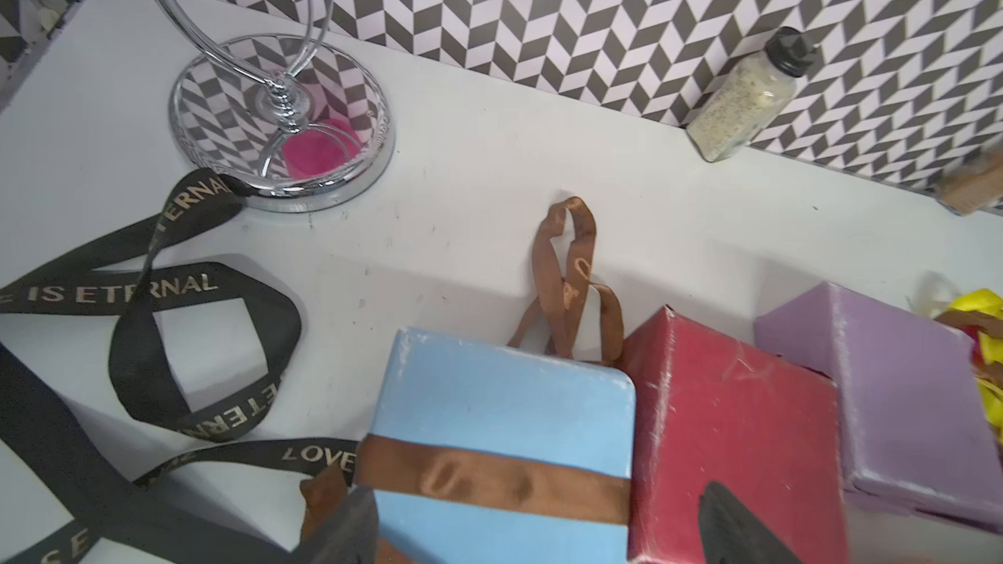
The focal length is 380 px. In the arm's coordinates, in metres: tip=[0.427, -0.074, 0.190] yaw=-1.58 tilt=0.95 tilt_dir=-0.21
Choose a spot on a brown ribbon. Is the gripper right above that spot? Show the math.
Brown ribbon: pixel (454, 474)
Going straight down, the gripper lands at: (450, 475)
Error right in the image: about 0.002 m
Error up in the image: about 0.000 m
Image right, in the arm's axes = (cos(yaw), sin(yaw)) = (cos(-1.58), sin(-1.58)) = (-0.009, -1.000)
Image up, in the arm's axes = (-sin(yaw), cos(yaw)) = (1.000, -0.009)
Move = error right * image right + error up * image up = 0.002 * (-0.009, -1.000) + 0.000 * (1.000, -0.009) = (0.000, -0.002) m
Goal = tip + move = (0.427, -0.074) + (0.000, -0.002) = (0.427, -0.076) m
Length of the move = sqrt(0.000^2 + (-0.002)^2) = 0.002 m
Lined up (within 0.02 m)? 0.002 < 0.02, so yes
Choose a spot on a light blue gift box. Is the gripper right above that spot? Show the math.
Light blue gift box: pixel (465, 393)
Going straight down, the gripper lands at: (450, 475)
Error right in the image: about 0.006 m
Error up in the image: about 0.035 m
Image right, in the arm's axes = (cos(yaw), sin(yaw)) = (cos(-1.58), sin(-1.58)) = (-0.009, -1.000)
Image up, in the arm's axes = (-sin(yaw), cos(yaw)) = (1.000, -0.009)
Move = error right * image right + error up * image up = 0.006 * (-0.009, -1.000) + 0.035 * (1.000, -0.009) = (0.035, -0.006) m
Goal = tip + move = (0.427, -0.074) + (0.035, -0.006) = (0.462, -0.080) m
Length of the move = sqrt(0.035^2 + (-0.006)^2) = 0.036 m
Lined up (within 0.02 m)? 0.036 >= 0.02, so no
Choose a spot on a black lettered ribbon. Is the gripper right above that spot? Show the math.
Black lettered ribbon: pixel (116, 510)
Going straight down, the gripper lands at: (450, 475)
Error right in the image: about -0.164 m
Error up in the image: about -0.016 m
Image right, in the arm's axes = (cos(yaw), sin(yaw)) = (cos(-1.58), sin(-1.58)) = (-0.009, -1.000)
Image up, in the arm's axes = (-sin(yaw), cos(yaw)) = (1.000, -0.009)
Move = error right * image right + error up * image up = -0.164 * (-0.009, -1.000) + (-0.016) * (1.000, -0.009) = (-0.015, 0.164) m
Goal = tip + move = (0.427, -0.074) + (-0.015, 0.164) = (0.412, 0.090) m
Length of the move = sqrt((-0.015)^2 + 0.164^2) = 0.165 m
Lined up (within 0.02 m)? 0.165 >= 0.02, so no
